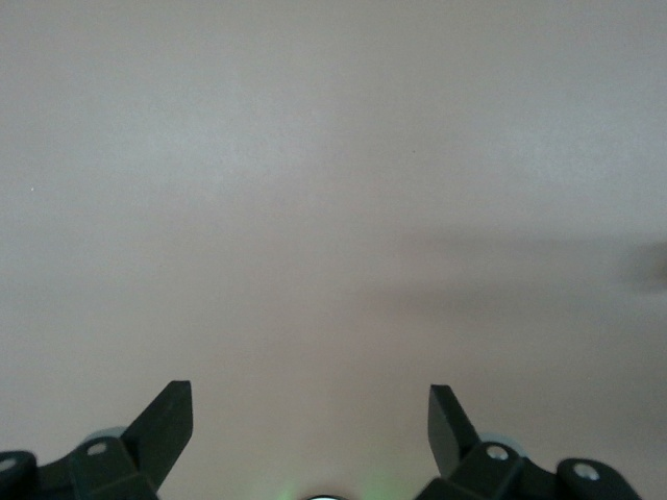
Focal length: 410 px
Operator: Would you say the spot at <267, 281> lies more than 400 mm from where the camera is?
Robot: yes
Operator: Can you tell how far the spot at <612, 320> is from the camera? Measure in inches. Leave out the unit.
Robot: 25.8
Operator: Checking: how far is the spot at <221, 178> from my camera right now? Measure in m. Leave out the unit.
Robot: 0.625
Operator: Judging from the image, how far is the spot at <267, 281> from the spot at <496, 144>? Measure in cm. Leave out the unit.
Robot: 41.4
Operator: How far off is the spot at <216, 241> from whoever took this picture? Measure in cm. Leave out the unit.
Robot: 64.2
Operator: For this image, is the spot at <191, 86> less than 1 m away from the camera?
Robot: yes
